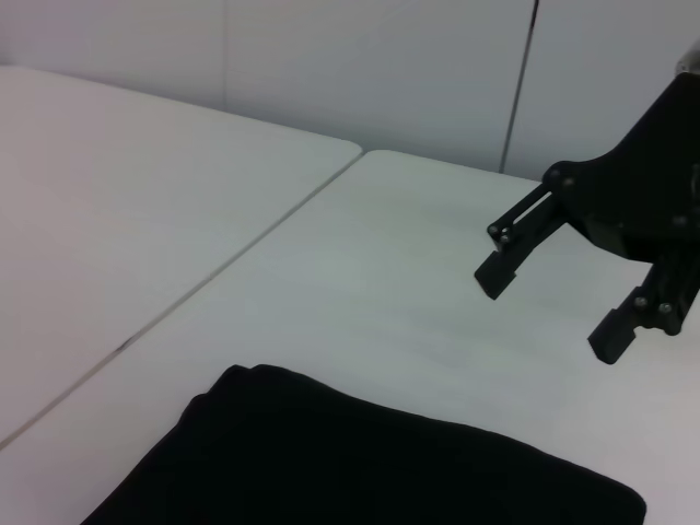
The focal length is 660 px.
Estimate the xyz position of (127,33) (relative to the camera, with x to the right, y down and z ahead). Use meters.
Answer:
(-0.286, -0.310, 0.895)

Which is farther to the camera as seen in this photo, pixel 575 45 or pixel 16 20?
pixel 16 20

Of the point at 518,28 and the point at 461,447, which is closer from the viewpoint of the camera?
the point at 461,447

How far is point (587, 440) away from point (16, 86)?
0.854 metres

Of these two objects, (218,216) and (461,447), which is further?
(218,216)

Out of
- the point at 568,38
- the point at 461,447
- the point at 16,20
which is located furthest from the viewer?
the point at 16,20

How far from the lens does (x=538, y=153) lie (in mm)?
787

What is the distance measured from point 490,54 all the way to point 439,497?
0.548 m

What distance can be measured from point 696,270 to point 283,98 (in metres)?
0.658

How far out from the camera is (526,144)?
2.583ft

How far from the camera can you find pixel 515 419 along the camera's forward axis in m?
0.423

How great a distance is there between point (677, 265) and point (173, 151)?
59.2cm

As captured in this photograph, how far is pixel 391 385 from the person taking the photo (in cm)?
44.2

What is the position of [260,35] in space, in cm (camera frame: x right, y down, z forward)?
(-10.2, -28.8, 83.4)

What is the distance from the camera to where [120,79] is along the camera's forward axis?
0.934 metres

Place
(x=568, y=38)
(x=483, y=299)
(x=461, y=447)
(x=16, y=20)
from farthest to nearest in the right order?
1. (x=16, y=20)
2. (x=568, y=38)
3. (x=483, y=299)
4. (x=461, y=447)

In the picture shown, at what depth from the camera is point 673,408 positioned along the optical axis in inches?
17.58

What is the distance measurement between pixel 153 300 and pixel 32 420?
137 millimetres

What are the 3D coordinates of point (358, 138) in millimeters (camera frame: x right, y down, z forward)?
(20, -165, 858)

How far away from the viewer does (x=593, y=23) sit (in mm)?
703

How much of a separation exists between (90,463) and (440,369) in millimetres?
229

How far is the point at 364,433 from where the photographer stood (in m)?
0.396

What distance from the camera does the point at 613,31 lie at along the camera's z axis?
699 millimetres
